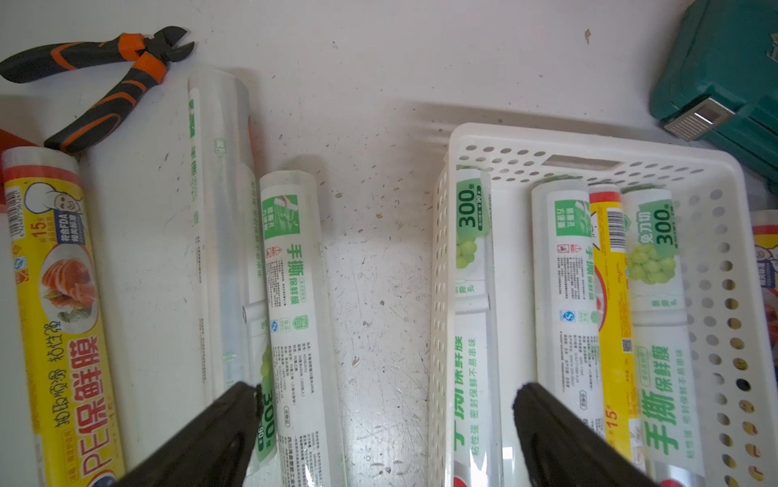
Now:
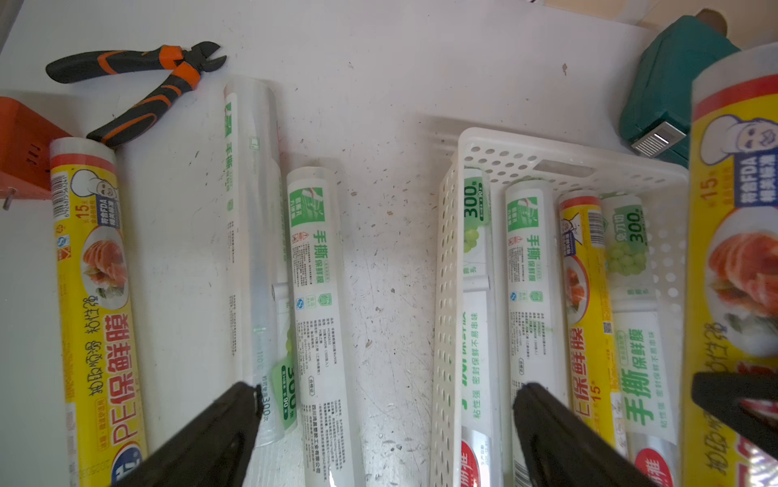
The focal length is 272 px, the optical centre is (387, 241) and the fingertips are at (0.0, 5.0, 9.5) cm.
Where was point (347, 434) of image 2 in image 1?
[325, 467]
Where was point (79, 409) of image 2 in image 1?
[45, 441]
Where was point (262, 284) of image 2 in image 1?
[232, 306]
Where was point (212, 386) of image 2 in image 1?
[189, 408]
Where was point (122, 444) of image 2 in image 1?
[94, 475]
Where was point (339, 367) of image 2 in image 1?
[317, 395]
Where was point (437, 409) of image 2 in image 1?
[429, 433]
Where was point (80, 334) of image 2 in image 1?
[42, 363]
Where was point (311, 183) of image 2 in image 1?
[285, 190]
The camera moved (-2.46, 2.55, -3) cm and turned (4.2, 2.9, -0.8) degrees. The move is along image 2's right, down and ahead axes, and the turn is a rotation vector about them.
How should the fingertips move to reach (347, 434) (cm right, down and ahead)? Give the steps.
Same point in image 1: (325, 467)
Lens distortion: small
With the camera's turn undone = (325, 467) rotated by (-4.2, -2.9, 0.8) degrees = (302, 505)
Disparity in y = 505 - 434 = 71 px
Pixels from centre = 505 - 241 = 264 px
Depth = (focal length × move down - pixels from centre × move ahead) / disparity = (272 × 2.55 - 264 × (-3)) / 71 = (693.6 - (-792)) / 71 = 1485.6 / 71 = 20.9 cm
Right of the camera ≈ -3.2 cm
Down from the camera ≈ 13.8 cm
From the fingertips = (right, down, depth) - fingertips = (-3.2, 13.8, 20.9) - (0.0, 5.0, 9.5) = (-3.2, 8.8, 11.4) cm
Is that point where the fingertips would close? no
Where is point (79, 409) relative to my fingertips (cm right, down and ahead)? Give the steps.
Same point in image 1: (45, 441)
Lens distortion: small
With the camera's turn undone = (45, 441) rotated by (-4.2, -2.9, 0.8) degrees = (-20, 484)
Disparity in x = -20 - 79 = -99 px
Pixels from centre = -20 - 387 = -407 px
Depth = (focal length × move right - pixels from centre × move ahead) / disparity = (272 × (-2.46) - (-407) × (-3)) / (-99) = (-669.12 - 1221) / (-99) = -1890.12 / (-99) = 19.1 cm
Right of the camera ≈ -21.8 cm
Down from the camera ≈ 11.0 cm
From the fingertips = (right, down, depth) - fingertips = (-21.8, 11.0, 19.1) - (0.0, 5.0, 9.5) = (-21.8, 6.0, 9.6) cm
Is that point where the fingertips would close? no
